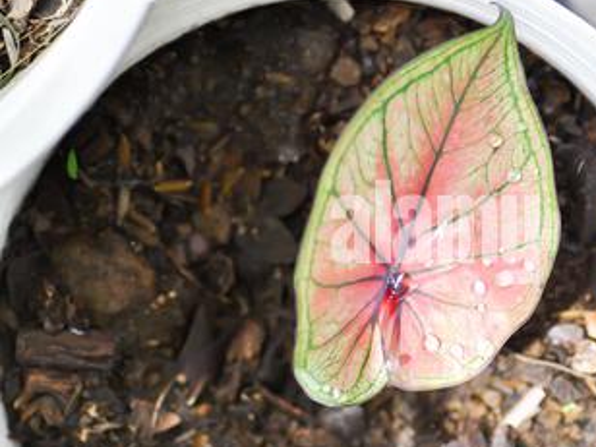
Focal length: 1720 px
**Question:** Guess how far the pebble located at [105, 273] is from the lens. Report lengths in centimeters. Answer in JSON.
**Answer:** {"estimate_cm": 44.7}

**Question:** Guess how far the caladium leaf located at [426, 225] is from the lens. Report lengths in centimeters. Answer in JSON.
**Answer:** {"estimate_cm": 40.2}

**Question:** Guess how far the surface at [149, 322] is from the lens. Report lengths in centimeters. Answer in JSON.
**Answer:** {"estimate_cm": 45.2}

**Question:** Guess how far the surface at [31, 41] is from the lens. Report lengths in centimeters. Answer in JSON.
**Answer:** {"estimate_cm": 41.5}

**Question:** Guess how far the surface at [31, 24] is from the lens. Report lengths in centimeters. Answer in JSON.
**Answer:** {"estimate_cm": 41.6}

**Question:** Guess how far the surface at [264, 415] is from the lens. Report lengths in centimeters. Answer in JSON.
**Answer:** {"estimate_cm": 45.9}

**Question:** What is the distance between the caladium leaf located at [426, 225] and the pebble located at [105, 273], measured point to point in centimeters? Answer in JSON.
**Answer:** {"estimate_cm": 9.6}

